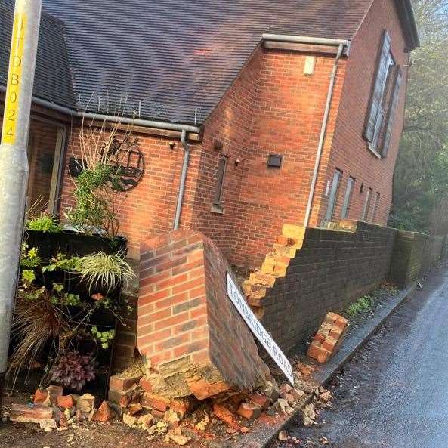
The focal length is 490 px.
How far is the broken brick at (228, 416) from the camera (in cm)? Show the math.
Edges: (212, 405), (240, 427)
True size ≈ 26.9 cm
Size in the image = √((240 − 212)² + (427 − 405)²) = 36 px
Depth = focal length × true size ÷ size in the image = 490 × 26.9 ÷ 36 = 366.1 cm
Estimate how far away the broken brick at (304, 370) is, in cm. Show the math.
Edges: (295, 366), (313, 373)
True size ≈ 22.7 cm
Size in the image = √((313 − 295)² + (373 − 366)²) = 19 px
Depth = focal length × true size ÷ size in the image = 490 × 22.7 ÷ 19 = 585.4 cm
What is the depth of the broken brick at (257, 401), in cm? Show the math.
Edges: (250, 394), (268, 406)
True size ≈ 18.2 cm
Size in the image = √((268 − 250)² + (406 − 394)²) = 22 px
Depth = focal length × true size ÷ size in the image = 490 × 18.2 ÷ 22 = 405.4 cm
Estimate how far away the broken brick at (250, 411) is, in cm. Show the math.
Edges: (237, 410), (261, 410)
True size ≈ 19.8 cm
Size in the image = 261 − 237 = 24 px
Depth = focal length × true size ÷ size in the image = 490 × 19.8 ÷ 24 = 404.2 cm
